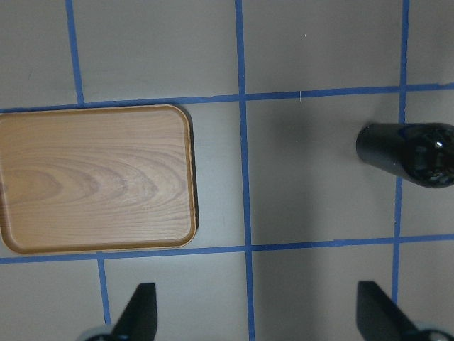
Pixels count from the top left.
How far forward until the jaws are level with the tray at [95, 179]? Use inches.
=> 14.0in
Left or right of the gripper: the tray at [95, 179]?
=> left
